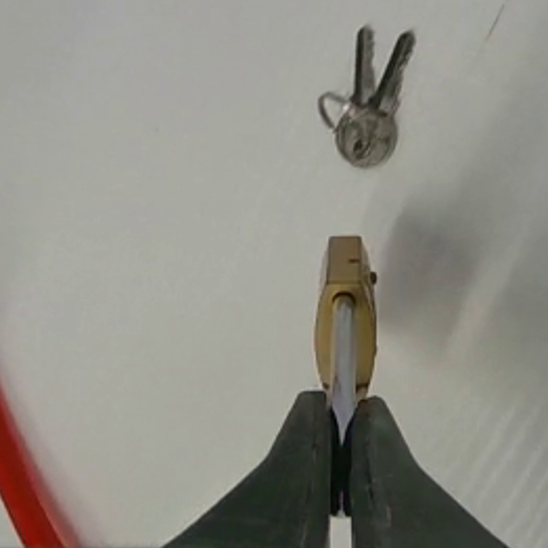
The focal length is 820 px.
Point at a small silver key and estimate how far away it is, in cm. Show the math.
Location: (364, 128)
Edge pixels: (350, 161), (374, 35)
Size in pixels = √((374 - 350)² + (161 - 35)²) = 128 px
Real size ≈ 3.2 cm
Depth = focal length · real size / size in pixels = 820 · 3.2 / 128 = 20.5 cm
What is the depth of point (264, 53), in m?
0.235
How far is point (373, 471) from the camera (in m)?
0.103
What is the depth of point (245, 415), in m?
0.243
